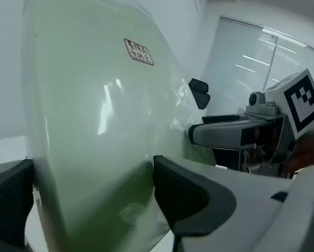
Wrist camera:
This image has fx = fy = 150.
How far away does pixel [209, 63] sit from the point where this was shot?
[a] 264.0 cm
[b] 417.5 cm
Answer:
a
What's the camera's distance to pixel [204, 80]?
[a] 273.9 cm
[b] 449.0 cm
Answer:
a
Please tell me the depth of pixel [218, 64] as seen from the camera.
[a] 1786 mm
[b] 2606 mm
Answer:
b
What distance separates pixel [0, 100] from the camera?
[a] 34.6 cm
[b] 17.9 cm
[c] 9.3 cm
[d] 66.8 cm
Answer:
a
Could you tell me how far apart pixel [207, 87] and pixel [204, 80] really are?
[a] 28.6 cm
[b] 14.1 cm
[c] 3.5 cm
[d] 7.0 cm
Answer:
a
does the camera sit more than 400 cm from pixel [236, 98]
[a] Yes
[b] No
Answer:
b
